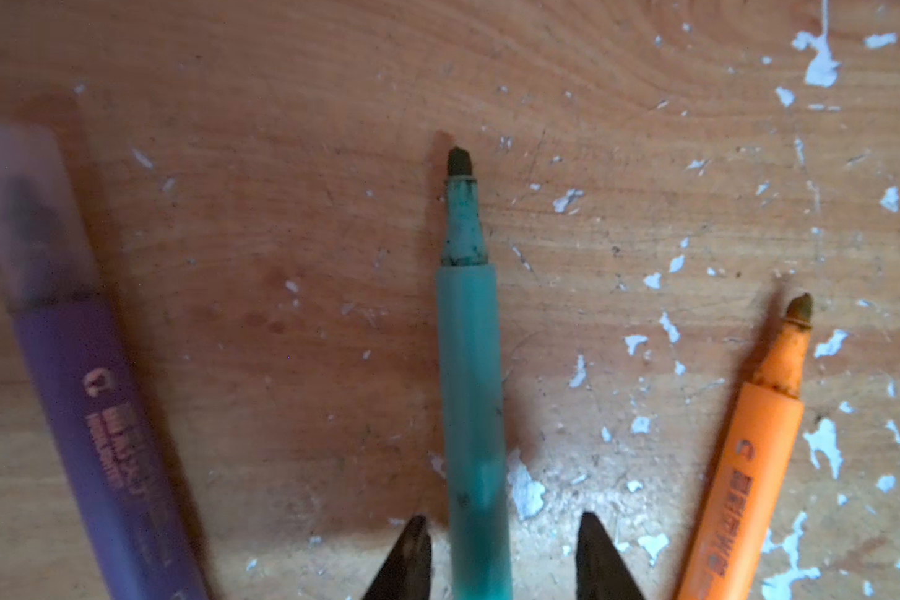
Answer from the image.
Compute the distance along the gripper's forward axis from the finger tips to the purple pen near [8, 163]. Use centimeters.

around 2.9 centimeters

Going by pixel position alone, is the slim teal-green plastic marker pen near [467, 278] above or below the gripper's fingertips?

above

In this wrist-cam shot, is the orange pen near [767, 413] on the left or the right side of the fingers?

right

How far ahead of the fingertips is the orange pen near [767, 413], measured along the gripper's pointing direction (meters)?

around 0.026 meters

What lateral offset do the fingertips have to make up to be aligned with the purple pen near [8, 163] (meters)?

left: 0.100 meters

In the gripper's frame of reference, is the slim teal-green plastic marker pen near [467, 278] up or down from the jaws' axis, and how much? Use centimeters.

up: 4.8 centimeters

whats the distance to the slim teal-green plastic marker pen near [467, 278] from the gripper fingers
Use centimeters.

around 5.6 centimeters

